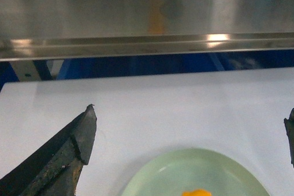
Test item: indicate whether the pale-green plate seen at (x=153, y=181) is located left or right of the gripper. Left, as far as I can tell.
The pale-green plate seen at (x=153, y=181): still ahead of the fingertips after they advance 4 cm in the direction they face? yep
